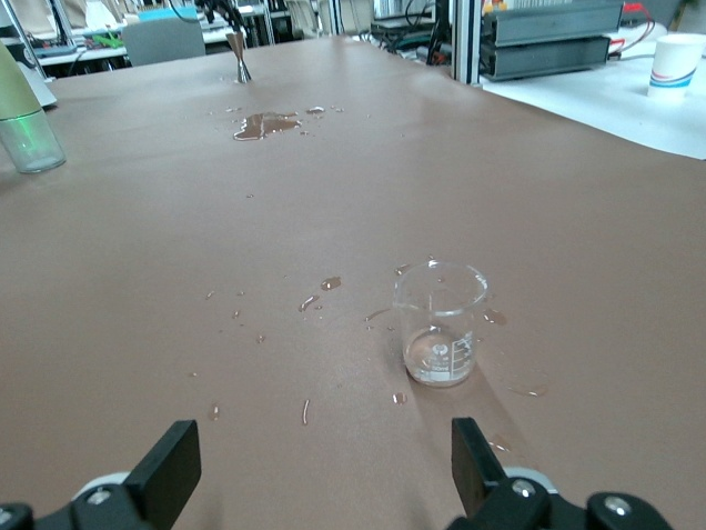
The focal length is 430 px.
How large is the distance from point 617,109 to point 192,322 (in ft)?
2.308

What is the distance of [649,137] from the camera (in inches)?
22.16

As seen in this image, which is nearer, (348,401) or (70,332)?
(348,401)

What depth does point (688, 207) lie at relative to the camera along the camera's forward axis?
393 mm

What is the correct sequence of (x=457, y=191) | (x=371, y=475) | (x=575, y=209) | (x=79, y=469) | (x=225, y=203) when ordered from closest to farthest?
1. (x=371, y=475)
2. (x=79, y=469)
3. (x=575, y=209)
4. (x=457, y=191)
5. (x=225, y=203)

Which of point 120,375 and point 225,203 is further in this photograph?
point 225,203

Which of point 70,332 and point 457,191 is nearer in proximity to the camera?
point 70,332

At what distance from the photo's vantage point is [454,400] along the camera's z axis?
0.819 ft

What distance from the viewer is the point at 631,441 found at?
0.710ft

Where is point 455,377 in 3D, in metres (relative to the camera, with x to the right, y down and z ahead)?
(0.061, 0.066, 0.253)

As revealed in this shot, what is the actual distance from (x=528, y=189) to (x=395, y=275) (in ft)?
0.663

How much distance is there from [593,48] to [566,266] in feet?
2.534

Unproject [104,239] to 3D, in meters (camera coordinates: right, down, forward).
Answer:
(-0.271, -0.028, 0.468)

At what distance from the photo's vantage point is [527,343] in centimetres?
27.9

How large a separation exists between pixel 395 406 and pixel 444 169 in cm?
34.7

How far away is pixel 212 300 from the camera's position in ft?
1.165

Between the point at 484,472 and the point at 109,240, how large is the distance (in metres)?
0.468

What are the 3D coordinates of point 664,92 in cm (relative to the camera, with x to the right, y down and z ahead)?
(50.2, -27.7, 68.4)

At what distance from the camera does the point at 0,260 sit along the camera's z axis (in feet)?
1.494

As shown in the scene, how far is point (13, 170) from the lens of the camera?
2.347ft

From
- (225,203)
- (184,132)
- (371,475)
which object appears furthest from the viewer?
(184,132)

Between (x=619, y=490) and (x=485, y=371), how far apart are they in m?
0.088

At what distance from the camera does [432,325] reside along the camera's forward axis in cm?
24.5
